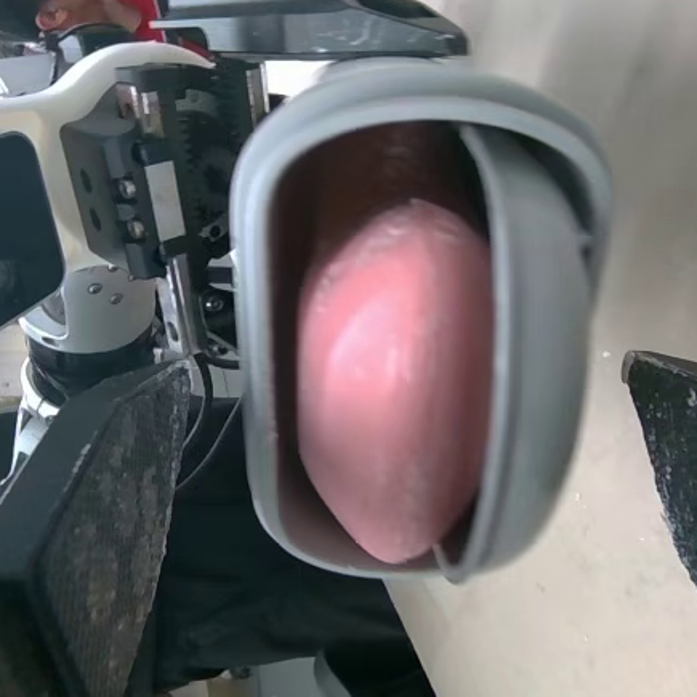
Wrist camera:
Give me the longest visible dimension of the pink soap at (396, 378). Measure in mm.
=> 40 mm.
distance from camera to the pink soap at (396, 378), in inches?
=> 2.4 in.
